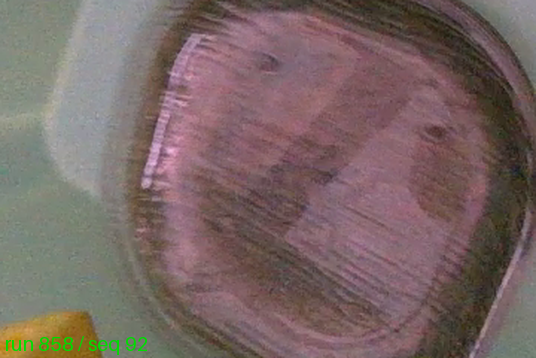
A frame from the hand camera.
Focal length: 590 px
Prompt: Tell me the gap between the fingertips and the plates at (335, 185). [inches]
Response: 4.8 inches

